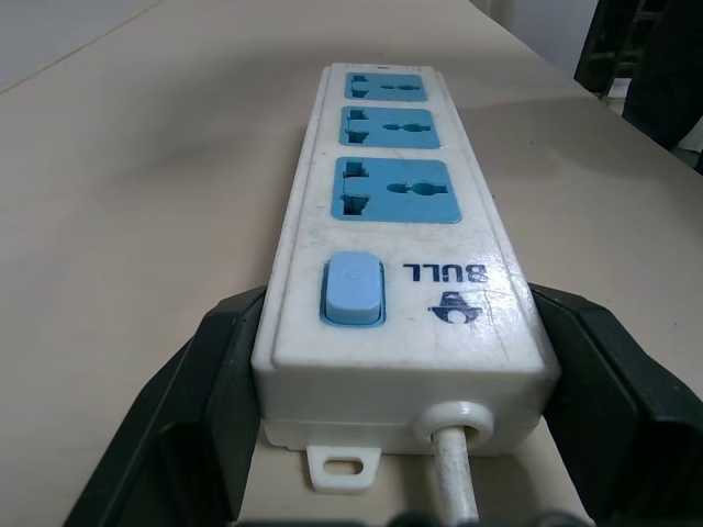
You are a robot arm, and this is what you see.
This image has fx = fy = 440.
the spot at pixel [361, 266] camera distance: 9 cm
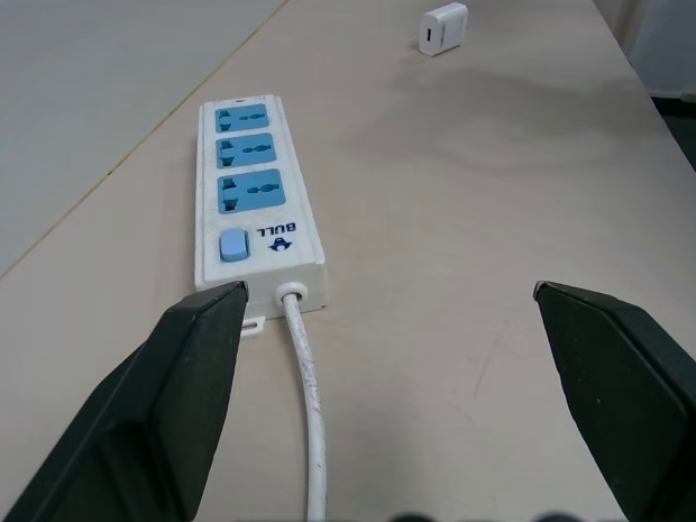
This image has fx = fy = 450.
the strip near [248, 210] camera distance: 21 cm
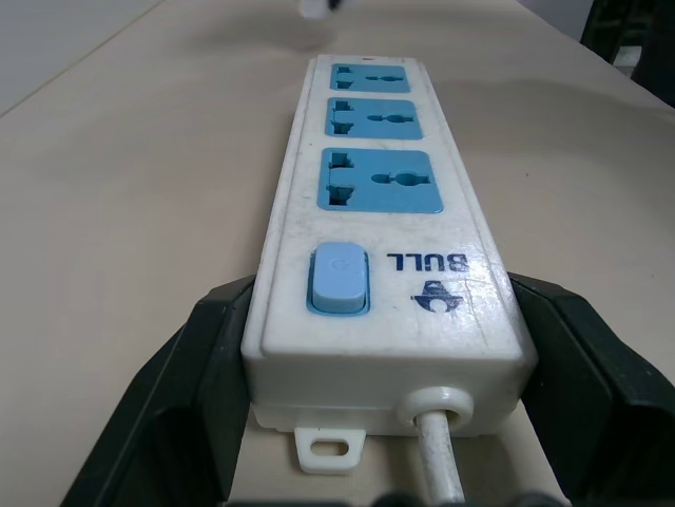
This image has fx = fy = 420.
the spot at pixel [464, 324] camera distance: 8 cm
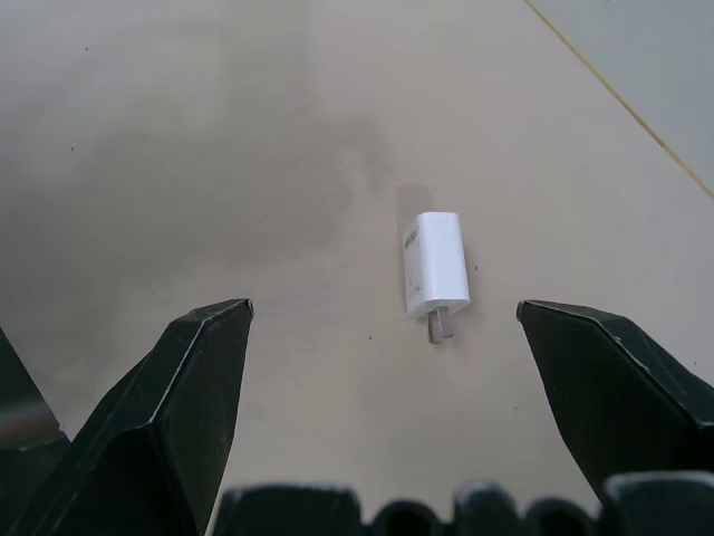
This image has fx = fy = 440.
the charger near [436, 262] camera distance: 22 cm
